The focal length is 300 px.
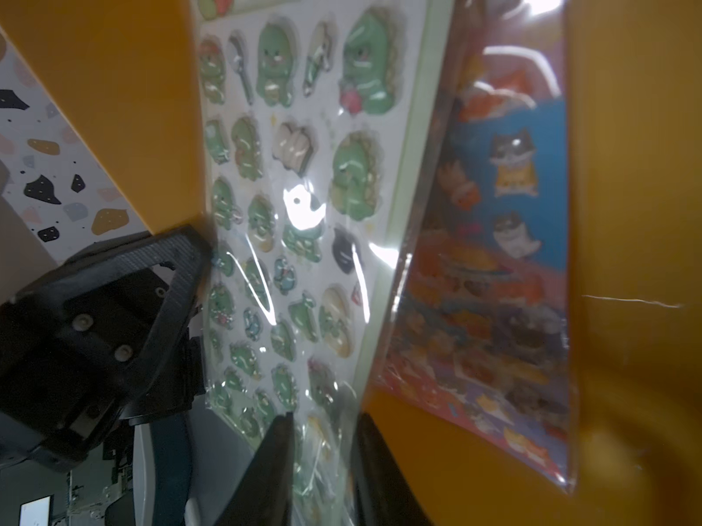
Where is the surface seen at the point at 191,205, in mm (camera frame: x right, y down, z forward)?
(-69, -23, 119)

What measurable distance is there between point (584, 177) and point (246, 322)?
11.7cm

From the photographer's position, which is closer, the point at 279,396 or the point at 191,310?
the point at 279,396

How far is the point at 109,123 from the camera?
0.099 meters

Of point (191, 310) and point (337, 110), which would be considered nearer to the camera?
point (337, 110)

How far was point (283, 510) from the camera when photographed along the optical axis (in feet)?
0.236

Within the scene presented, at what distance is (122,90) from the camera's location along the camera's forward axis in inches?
3.83

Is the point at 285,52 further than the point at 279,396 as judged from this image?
No

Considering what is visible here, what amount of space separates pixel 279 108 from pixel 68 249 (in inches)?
24.11

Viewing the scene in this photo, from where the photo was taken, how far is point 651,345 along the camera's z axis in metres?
0.092

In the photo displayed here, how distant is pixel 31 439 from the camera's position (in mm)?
104

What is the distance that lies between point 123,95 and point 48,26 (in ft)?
0.081

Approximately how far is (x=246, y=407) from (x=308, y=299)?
2.85 inches

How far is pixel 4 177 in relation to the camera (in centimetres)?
12.3

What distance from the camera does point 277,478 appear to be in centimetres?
6.7

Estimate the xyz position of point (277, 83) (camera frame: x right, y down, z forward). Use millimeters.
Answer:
(-21, -47, 81)

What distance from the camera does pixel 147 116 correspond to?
0.103 metres
